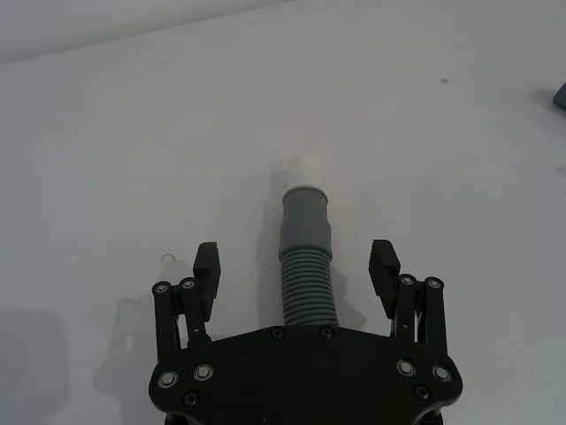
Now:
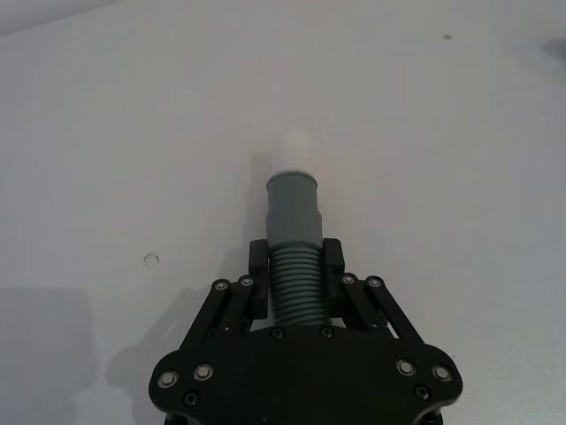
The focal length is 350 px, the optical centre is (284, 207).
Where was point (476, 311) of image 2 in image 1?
[465, 328]
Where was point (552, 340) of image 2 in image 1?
[535, 360]
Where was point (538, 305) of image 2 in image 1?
[523, 328]
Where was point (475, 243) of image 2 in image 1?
[467, 267]
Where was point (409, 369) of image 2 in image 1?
on the gripper
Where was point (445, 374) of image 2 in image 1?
on the gripper
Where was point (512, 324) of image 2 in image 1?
[499, 342]
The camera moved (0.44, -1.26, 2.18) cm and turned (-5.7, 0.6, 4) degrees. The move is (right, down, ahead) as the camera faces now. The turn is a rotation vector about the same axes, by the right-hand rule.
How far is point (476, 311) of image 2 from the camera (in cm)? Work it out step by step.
Match in image 1: (465, 328)
Lens distortion: small
Without the rotation = (465, 328) rotated by (5.7, -0.6, -4) degrees = (462, 277)
Disparity in y = 277 - 311 = -34 px
Pixels from centre = 277 - 207 = 70 px
Depth = (focal length · move down - pixels from centre · move ahead) / disparity = (350 · (-1.26) - 70 · 2.18) / (-34) = (-441 - 152.6) / (-34) = -593.6 / (-34) = 17.5 cm
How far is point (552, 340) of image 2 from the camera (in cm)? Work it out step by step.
Match in image 1: (535, 360)
Lens distortion: small
Without the rotation = (535, 360) rotated by (5.7, -0.6, -4) degrees = (529, 302)
Disparity in y = 302 - 340 = -38 px
Pixels from centre = 302 - 207 = 95 px
Depth = (focal length · move down - pixels from centre · move ahead) / disparity = (350 · (-1.26) - 95 · 2.18) / (-38) = (-441 - 207.1) / (-38) = -648.1 / (-38) = 17.1 cm
